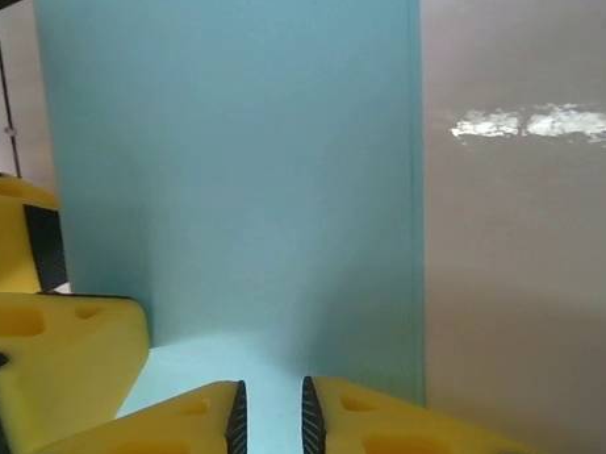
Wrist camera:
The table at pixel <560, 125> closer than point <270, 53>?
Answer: yep
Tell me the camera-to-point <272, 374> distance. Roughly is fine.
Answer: about 0.11 meters
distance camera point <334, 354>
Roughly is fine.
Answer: about 0.10 meters
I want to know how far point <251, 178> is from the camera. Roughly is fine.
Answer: about 0.10 meters
